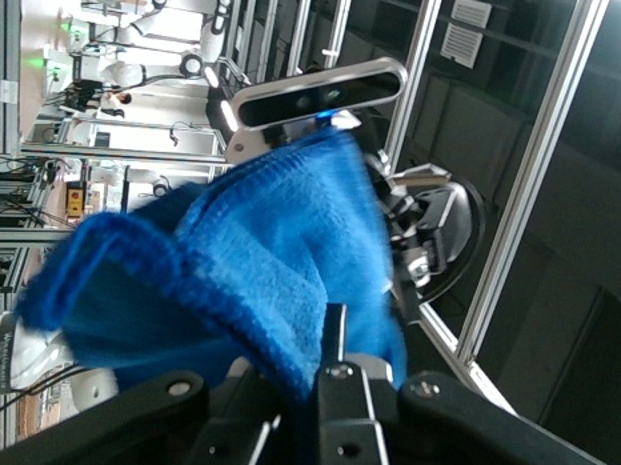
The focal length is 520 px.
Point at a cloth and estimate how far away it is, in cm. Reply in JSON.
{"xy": [225, 271], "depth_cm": 11.3}
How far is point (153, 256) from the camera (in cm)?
10.4
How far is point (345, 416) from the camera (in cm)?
9.6
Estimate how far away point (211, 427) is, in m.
0.092
